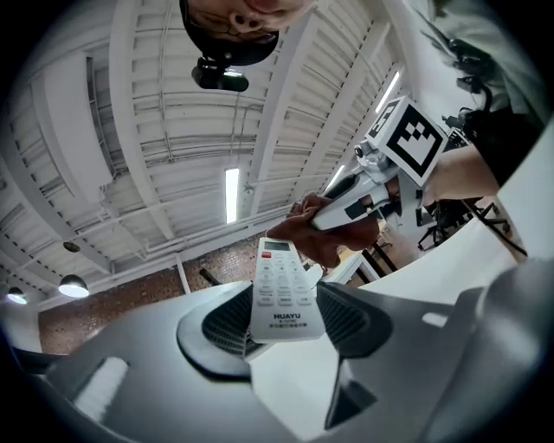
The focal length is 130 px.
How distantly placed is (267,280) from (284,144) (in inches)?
113.64

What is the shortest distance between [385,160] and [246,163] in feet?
8.489

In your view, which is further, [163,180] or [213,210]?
[213,210]

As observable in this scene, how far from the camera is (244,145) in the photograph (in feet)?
6.734

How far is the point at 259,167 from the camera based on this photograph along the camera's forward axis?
7.451 feet

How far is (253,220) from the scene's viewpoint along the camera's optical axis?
10.664 ft

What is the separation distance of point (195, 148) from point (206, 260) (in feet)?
7.412

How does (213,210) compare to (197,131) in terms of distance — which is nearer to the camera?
(197,131)

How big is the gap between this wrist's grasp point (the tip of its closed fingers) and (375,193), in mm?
128

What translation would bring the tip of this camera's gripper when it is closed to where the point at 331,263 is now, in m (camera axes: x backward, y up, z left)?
(-0.078, -0.015, -0.071)

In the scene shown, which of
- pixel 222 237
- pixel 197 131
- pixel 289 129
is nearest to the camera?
pixel 197 131

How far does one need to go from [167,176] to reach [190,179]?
38.4cm

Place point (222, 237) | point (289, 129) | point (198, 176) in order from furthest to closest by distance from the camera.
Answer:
1. point (222, 237)
2. point (289, 129)
3. point (198, 176)

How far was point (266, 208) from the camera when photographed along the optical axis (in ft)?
13.025

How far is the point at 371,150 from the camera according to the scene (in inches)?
5.46

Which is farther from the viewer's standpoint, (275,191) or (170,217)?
(275,191)

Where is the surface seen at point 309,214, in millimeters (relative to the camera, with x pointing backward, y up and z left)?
(-178, 7, -40)

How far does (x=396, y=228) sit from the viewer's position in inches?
5.17

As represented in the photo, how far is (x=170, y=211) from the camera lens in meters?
2.076

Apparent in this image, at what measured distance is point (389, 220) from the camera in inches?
5.37

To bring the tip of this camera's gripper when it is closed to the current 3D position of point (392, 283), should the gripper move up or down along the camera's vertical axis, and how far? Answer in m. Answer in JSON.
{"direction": "down", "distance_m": 0.125}

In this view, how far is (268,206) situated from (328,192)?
382.3 centimetres

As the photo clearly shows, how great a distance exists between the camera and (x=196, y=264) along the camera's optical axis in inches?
98.88

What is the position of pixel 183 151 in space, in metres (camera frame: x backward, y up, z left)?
(-1.516, 0.973, 1.398)

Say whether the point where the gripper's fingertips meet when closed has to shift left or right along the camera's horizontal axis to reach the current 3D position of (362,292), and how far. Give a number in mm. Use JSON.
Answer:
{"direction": "right", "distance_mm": 39}

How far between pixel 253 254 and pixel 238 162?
82.07 inches

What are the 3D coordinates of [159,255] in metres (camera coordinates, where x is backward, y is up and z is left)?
(-2.164, -0.778, 2.565)
